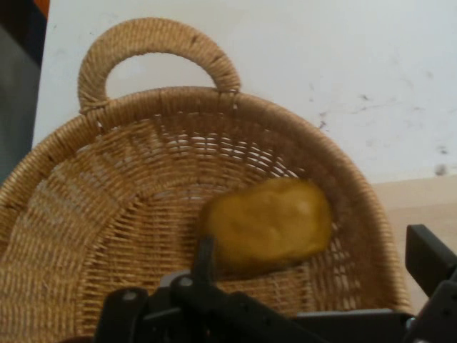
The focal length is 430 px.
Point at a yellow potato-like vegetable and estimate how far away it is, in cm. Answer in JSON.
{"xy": [268, 225], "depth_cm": 27.1}
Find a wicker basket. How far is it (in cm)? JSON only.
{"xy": [101, 205], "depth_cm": 34.0}
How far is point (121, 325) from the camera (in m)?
0.108
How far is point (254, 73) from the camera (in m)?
0.400
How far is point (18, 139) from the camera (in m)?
0.787
